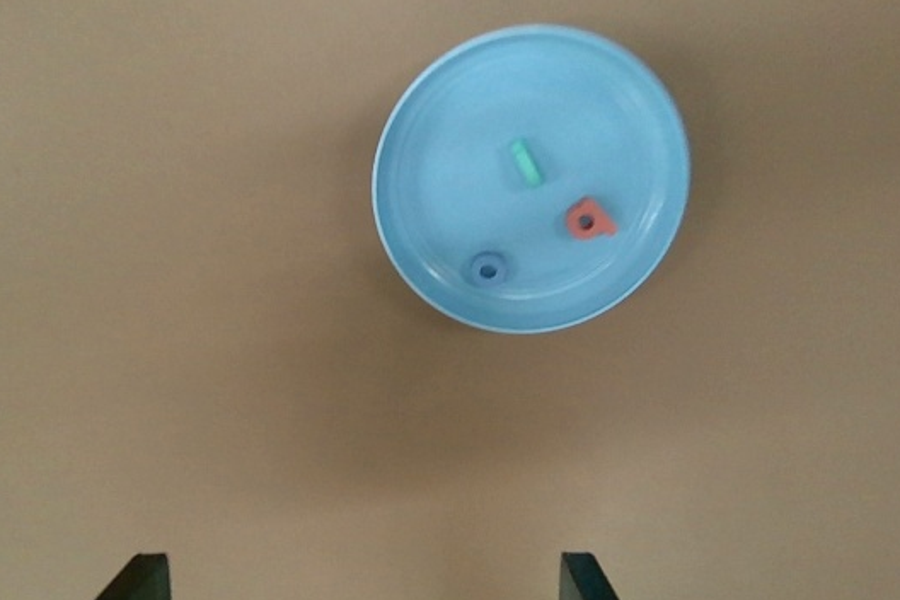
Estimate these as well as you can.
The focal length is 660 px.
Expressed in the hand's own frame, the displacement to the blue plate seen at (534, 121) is 0.089m to the right, 0.163m up and 0.269m forward.
